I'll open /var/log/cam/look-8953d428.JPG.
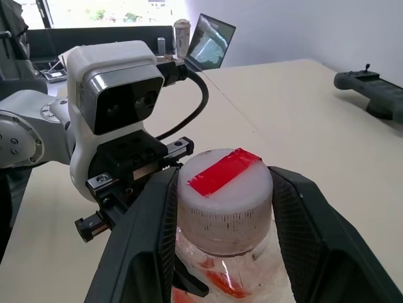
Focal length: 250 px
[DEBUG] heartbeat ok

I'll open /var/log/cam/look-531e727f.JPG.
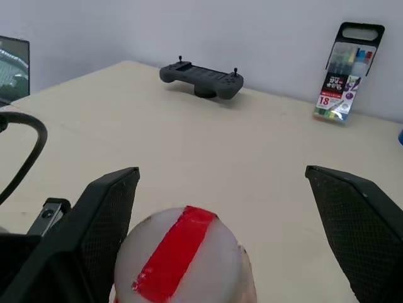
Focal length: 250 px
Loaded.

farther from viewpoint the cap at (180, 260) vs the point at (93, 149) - the point at (93, 149)
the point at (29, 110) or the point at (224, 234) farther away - the point at (29, 110)
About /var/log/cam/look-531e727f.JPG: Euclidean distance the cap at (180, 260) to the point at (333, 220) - 5cm
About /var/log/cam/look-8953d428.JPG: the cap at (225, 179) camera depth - 9cm
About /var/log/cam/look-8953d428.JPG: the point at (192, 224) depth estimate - 9cm
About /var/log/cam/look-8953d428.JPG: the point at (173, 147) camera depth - 18cm
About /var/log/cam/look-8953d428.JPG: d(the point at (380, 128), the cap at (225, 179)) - 53cm
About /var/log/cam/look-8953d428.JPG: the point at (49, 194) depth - 34cm
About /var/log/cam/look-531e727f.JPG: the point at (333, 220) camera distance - 8cm
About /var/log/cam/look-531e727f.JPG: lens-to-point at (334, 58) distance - 51cm
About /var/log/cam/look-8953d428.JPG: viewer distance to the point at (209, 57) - 102cm
